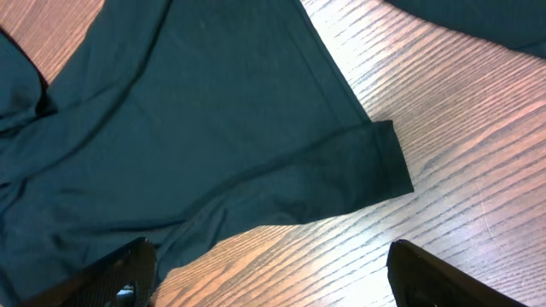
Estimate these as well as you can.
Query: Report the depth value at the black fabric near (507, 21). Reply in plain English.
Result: Measured from the camera, the black fabric near (507, 21) is 198 mm away.
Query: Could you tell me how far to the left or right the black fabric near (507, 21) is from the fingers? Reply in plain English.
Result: The left-right offset of the black fabric near (507, 21) with respect to the end effector is 170 mm right.
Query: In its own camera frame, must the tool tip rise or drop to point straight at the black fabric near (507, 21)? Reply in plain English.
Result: The gripper, to aim squarely at the black fabric near (507, 21), must move in the image up.
